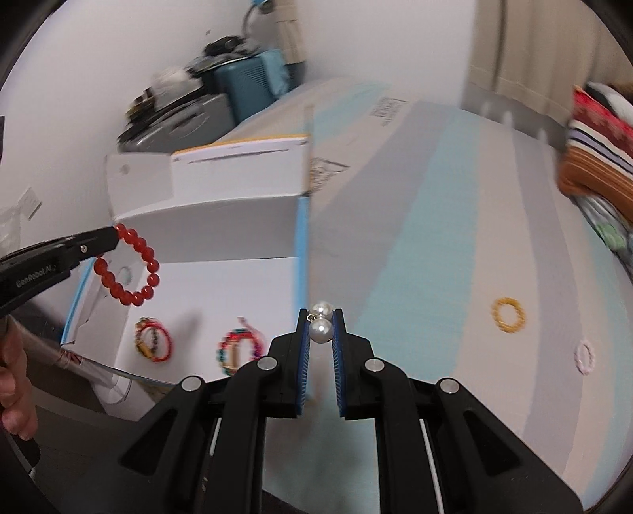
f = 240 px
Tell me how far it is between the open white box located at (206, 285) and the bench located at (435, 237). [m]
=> 0.401 m
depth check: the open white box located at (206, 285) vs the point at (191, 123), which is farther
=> The point at (191, 123)
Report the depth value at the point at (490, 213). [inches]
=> 17.8 in
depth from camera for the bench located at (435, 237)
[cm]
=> 40.6 cm
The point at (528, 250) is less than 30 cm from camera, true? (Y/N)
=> N
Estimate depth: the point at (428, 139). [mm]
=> 664 mm
